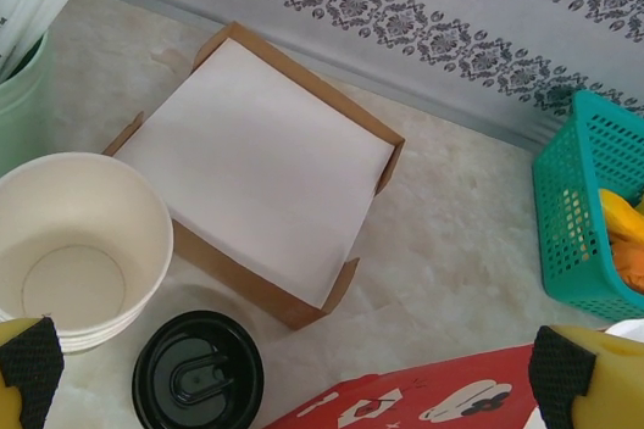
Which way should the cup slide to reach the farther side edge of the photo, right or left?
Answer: Right
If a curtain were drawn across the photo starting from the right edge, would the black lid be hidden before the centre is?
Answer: No
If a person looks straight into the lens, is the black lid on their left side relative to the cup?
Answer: Yes
